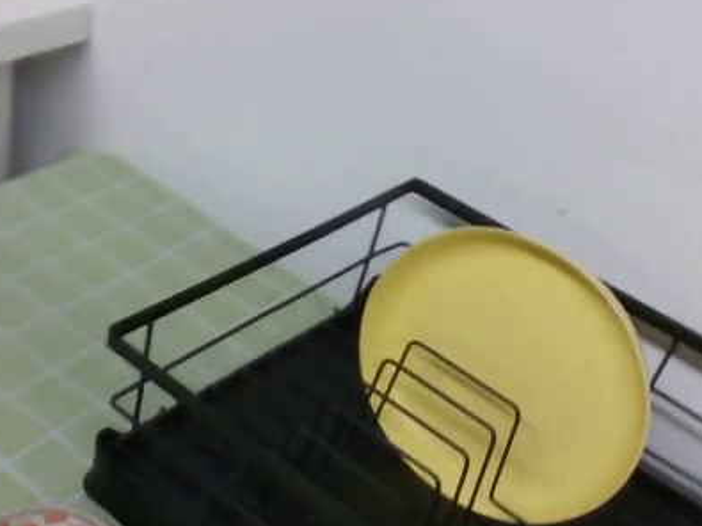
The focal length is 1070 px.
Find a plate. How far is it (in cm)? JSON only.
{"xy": [509, 370], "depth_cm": 63.8}
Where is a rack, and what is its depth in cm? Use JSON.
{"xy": [235, 470], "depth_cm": 64.0}
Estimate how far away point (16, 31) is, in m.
0.928
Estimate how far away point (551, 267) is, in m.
0.607
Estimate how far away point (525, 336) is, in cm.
62.7
